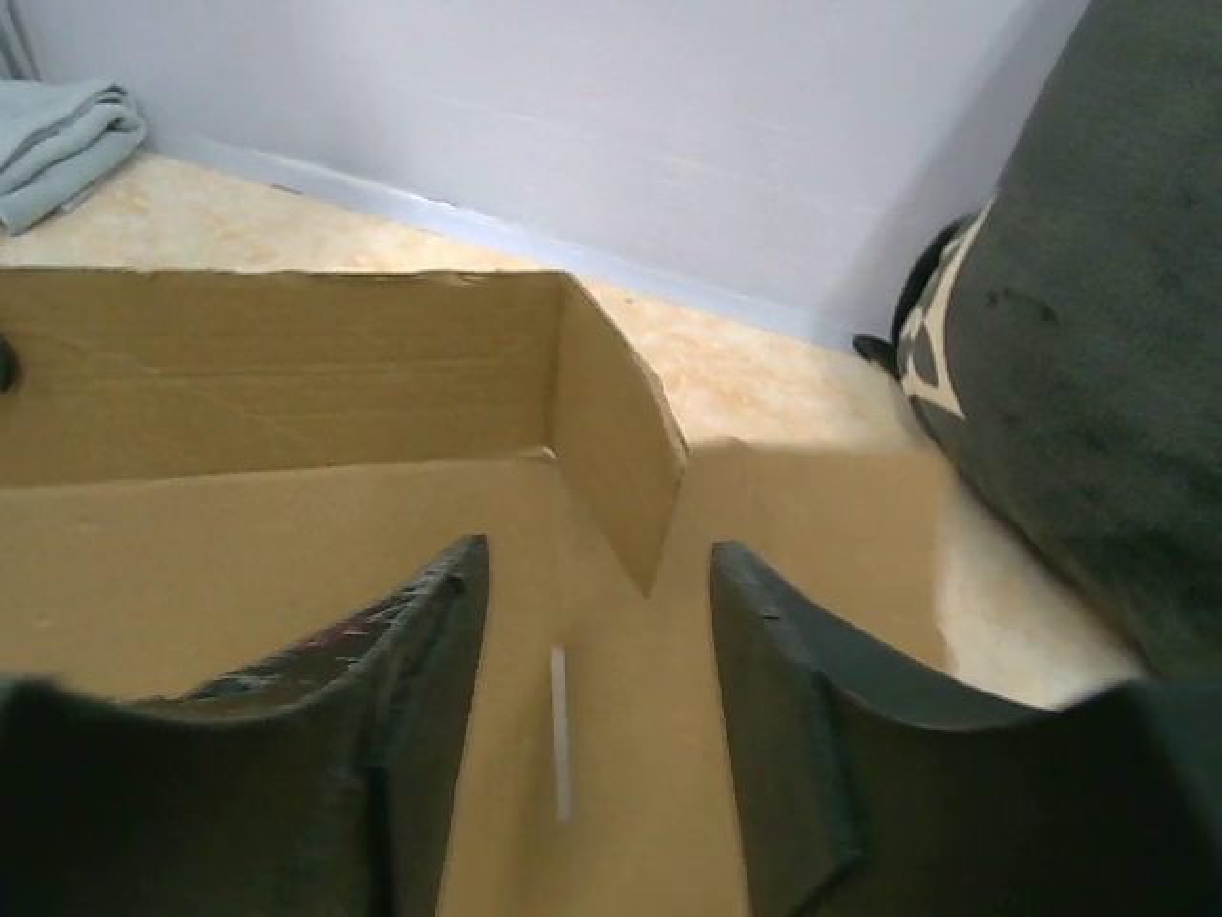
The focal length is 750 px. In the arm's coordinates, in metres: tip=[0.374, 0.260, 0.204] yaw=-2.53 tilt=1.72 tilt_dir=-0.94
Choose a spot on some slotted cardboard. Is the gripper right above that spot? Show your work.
Slotted cardboard: at (239, 453)
Going straight down, the gripper lands at: (545, 898)
Offset right in the picture ≈ -0.091 m
Offset up in the picture ≈ 0.051 m
Picture right, in the arm's axes = (cos(yaw), sin(yaw)) = (cos(-2.53), sin(-2.53)) = (-0.819, -0.574)
Picture up, in the arm's axes = (-sin(yaw), cos(yaw)) = (0.574, -0.819)
Move = offset right * picture right + offset up * picture up = -0.091 * (-0.819, -0.574) + 0.051 * (0.574, -0.819) = (0.104, 0.010) m
New position = tip + move = (0.374, 0.260) + (0.104, 0.010) = (0.478, 0.270) m
Length of the move = sqrt(0.104^2 + 0.010^2) = 0.104 m
Lined up (within 0.02 m)? 0.104 >= 0.02, so no
